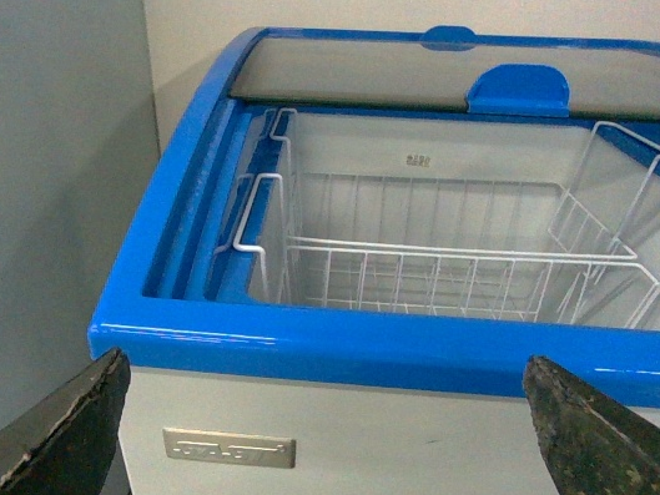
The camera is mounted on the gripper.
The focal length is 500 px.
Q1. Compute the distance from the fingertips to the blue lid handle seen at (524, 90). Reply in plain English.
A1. My estimate: 410 mm.

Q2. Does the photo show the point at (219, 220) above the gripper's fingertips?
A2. Yes.

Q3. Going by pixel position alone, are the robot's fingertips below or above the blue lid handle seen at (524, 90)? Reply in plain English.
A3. In the photo, the robot's fingertips are below the blue lid handle seen at (524, 90).

